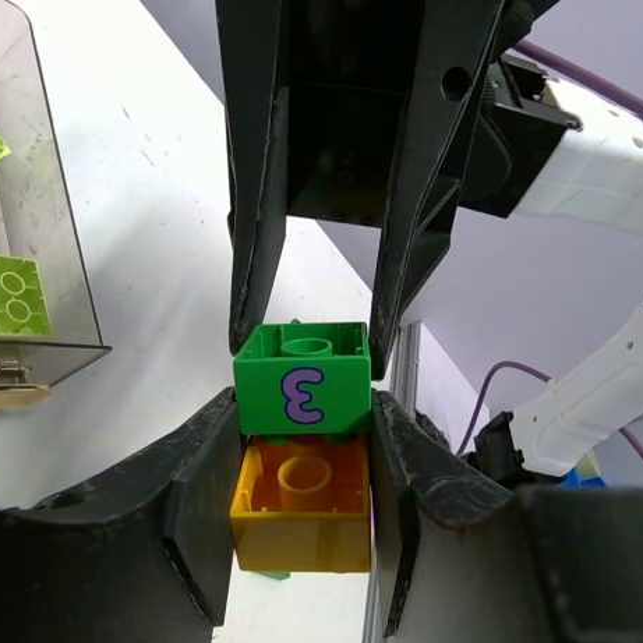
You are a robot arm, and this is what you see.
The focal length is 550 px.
Does the green brick at (x=301, y=373) fit in 2 cm of space side to side? no
Guess how far the green brick at (x=301, y=373) is from the lens. (Unit: cm) Digits only. 12.6
